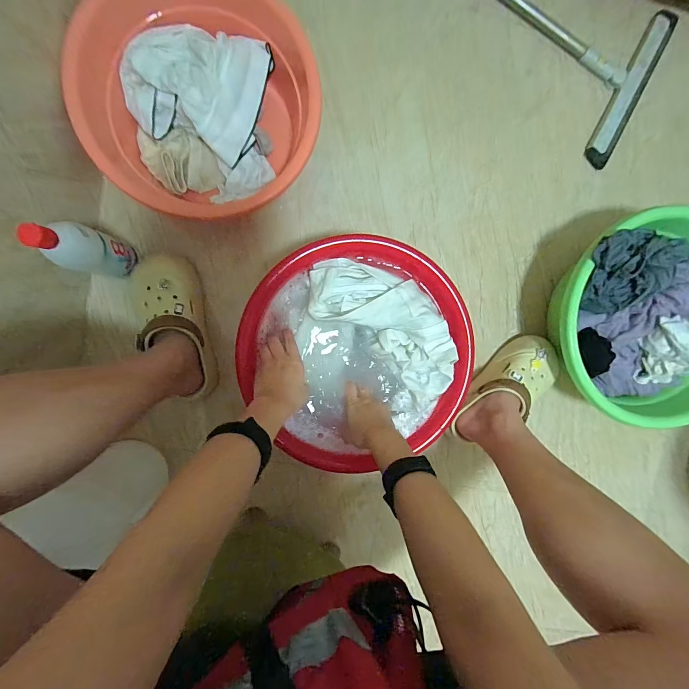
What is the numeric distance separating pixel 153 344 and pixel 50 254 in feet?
0.580

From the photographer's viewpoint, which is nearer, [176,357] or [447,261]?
[176,357]

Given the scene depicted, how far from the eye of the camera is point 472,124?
0.629 m

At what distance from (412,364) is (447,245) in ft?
0.870

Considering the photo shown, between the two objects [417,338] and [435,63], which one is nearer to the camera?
[417,338]

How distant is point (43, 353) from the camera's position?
20.61 inches

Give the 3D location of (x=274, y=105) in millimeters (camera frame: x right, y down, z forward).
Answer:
(-120, -410, 581)

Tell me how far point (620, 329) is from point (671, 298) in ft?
0.290

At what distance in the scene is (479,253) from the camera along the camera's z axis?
2.156 feet

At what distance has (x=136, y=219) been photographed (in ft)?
1.936

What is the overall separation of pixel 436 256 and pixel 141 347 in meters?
0.540

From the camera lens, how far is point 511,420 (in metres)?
0.561

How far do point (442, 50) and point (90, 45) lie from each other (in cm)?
55.3

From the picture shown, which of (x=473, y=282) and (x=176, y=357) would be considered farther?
(x=473, y=282)

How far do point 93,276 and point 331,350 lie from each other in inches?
16.60

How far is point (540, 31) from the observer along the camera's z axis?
2.020 ft

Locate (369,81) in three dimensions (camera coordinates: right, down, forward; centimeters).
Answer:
(4.4, -46.9, 60.6)

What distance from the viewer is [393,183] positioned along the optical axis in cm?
63.1

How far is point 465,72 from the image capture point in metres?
0.614

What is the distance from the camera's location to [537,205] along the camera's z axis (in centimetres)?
65.6

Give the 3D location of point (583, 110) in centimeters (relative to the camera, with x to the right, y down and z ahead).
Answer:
(44.6, -43.6, 63.5)
